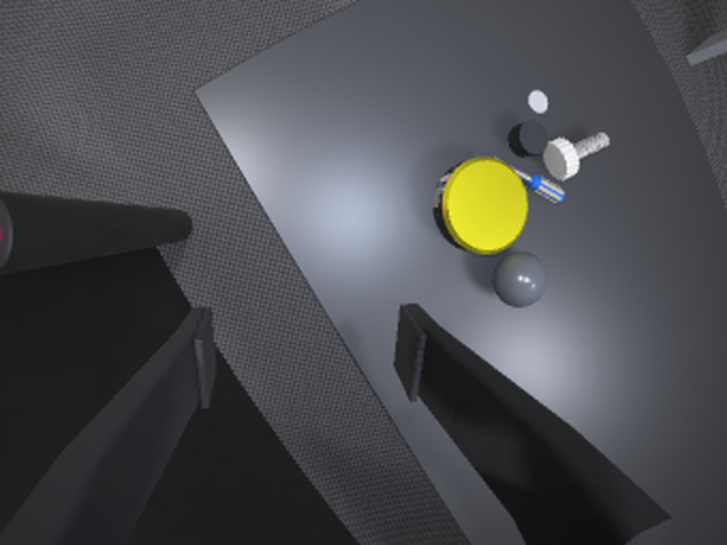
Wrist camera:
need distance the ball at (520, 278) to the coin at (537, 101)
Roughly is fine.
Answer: 18 centimeters
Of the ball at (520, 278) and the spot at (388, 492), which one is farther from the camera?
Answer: the spot at (388, 492)
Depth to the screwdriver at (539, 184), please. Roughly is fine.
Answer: 41 centimeters
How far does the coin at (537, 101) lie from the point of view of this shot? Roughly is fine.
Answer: 41 centimeters
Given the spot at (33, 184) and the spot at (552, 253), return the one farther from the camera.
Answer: the spot at (33, 184)
